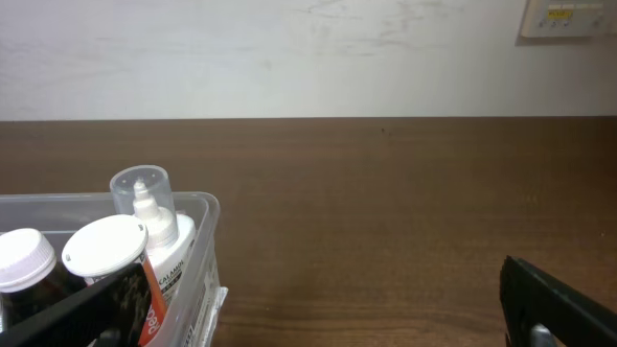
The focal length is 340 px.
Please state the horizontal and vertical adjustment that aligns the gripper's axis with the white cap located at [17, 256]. Go 15.7 centimeters to the left and 5.2 centimeters down.
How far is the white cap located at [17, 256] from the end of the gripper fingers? My estimate: 17.9 centimeters.
